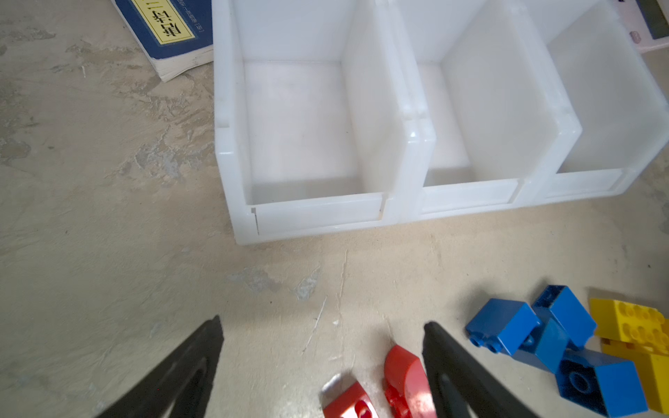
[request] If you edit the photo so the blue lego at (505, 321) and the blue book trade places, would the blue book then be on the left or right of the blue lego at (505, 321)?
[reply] right
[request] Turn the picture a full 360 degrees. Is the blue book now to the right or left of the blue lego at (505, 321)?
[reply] left
